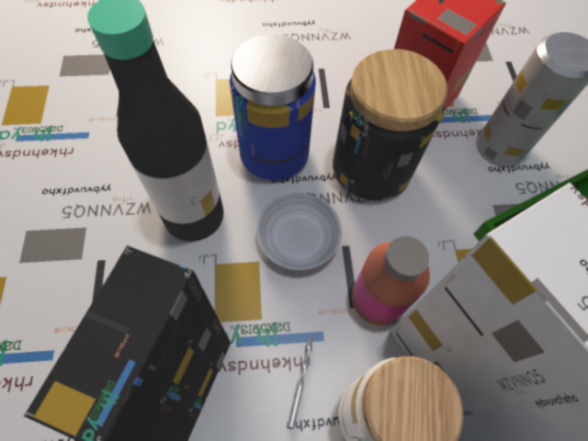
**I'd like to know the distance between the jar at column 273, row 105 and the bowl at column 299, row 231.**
About 13.0 centimetres

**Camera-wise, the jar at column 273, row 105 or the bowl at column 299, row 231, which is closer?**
The jar

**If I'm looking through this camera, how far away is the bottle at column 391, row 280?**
About 32.2 centimetres

